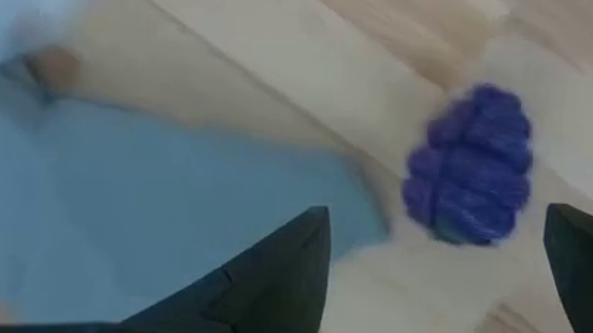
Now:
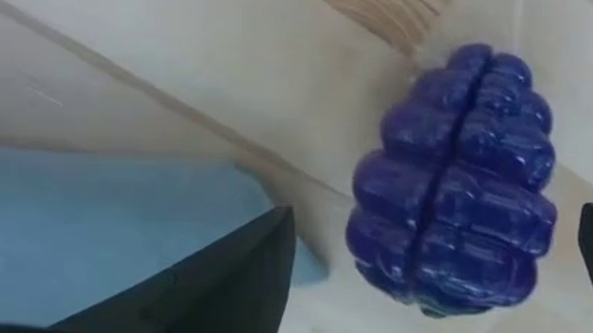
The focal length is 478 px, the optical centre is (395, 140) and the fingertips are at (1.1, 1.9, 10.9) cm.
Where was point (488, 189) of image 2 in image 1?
[486, 165]
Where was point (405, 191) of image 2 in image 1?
[437, 166]
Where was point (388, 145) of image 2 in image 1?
[429, 142]
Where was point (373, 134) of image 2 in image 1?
[421, 134]
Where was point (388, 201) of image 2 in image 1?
[427, 172]
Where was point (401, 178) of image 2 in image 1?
[435, 162]
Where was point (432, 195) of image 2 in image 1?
[452, 170]
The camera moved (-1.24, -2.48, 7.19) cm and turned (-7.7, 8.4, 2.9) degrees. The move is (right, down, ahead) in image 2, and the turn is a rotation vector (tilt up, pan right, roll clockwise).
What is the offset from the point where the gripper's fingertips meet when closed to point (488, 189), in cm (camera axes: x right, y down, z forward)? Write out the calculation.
In image 1: (486, 165)
Lens distortion: small
With the camera's turn undone = (486, 165) rotated by (7.7, -8.4, -2.9) degrees = (414, 98)
Shift in y = 98 - 189 = -91 px
Pixels from centre = 98 - 140 = -42 px
Depth = (focal length * move down - pixels from centre * move ahead) / shift = (478 * (-2.48) - (-42) * 7.19) / (-91) = (-1185.44 - (-301.98)) / (-91) = -883.46 / (-91) = 9.7 cm
Right of the camera = (x - centre x) * depth / focal length = (488 - 395) * 9.7 / 478 = 1.9 cm
Down from the camera = (y - centre y) * depth / focal length = (189 - 140) * 9.7 / 478 = 1.0 cm
From the fingertips = (right, down, depth) - fingertips = (1.9, 1.0, 9.7) - (1.1, 1.9, 10.9) = (0.8, -0.9, -1.2) cm
Would the fingertips close on that exact spot? maybe
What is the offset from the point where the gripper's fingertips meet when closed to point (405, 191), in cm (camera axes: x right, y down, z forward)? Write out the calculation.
In image 1: (437, 166)
Lens distortion: small
With the camera's turn undone = (437, 166) rotated by (7.7, -8.4, -2.9) degrees = (366, 101)
Shift in y = 101 - 191 = -90 px
Pixels from centre = 101 - 140 = -39 px
Depth = (focal length * move down - pixels from centre * move ahead) / shift = (478 * (-2.48) - (-39) * 7.19) / (-90) = (-1185.44 - (-280.41)) / (-90) = -905.03 / (-90) = 10.1 cm
Right of the camera = (x - centre x) * depth / focal length = (405 - 395) * 10.1 / 478 = 0.2 cm
Down from the camera = (y - centre y) * depth / focal length = (191 - 140) * 10.1 / 478 = 1.1 cm
From the fingertips = (right, down, depth) - fingertips = (0.2, 1.1, 10.1) - (1.1, 1.9, 10.9) = (-0.9, -0.8, -0.8) cm
Would the fingertips close on that exact spot? maybe
